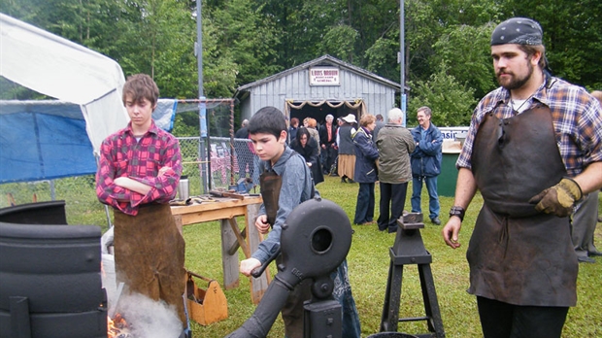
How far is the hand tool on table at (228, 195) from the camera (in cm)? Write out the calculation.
Edge pixels: (208, 193), (244, 196)
True span: about 34.0 cm
Span in pixels = sqrt((244 - 208)^2 + (196 - 193)^2) = 36 px
Focal length: about 520 px
Distance from the camera = focal length * true span / span in pixels = 520 * 34.0 / 36 = 491.1 cm
